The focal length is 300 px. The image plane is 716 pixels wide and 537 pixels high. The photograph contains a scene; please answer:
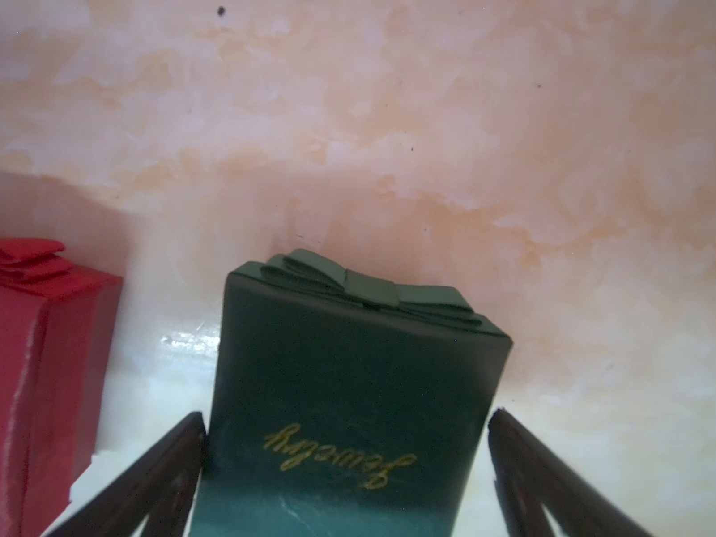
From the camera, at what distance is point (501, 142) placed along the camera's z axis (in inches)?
4.47

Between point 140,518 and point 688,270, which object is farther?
point 688,270

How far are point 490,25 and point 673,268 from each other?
11.4 cm

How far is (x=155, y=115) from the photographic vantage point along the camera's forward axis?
10.4 centimetres

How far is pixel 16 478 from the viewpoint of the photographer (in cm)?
8.6

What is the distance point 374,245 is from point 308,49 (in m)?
0.069

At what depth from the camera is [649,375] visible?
0.134m

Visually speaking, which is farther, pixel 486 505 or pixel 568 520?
pixel 486 505

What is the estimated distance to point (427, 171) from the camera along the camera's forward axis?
114mm

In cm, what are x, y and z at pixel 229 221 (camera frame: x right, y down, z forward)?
(-4.9, -1.7, 11.2)

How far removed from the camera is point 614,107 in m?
0.114

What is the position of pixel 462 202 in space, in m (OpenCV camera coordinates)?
(0.039, -0.024, 0.116)

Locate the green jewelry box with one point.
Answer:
(354,362)

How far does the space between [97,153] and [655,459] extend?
0.258 meters

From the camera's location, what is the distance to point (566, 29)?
10.8 cm

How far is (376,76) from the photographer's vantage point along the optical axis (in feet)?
0.350

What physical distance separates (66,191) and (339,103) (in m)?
0.107
